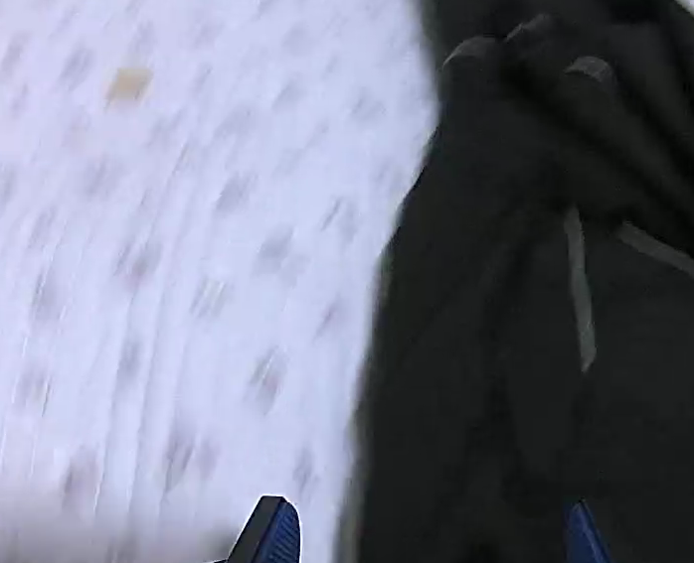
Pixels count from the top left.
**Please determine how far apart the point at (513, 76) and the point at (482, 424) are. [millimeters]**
200 millimeters

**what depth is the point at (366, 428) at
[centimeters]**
21.7 centimeters

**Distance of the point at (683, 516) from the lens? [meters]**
0.196 meters

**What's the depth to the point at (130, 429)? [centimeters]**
21.2 centimeters

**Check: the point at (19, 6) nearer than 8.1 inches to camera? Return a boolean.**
False

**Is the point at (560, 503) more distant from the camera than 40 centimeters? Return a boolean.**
False

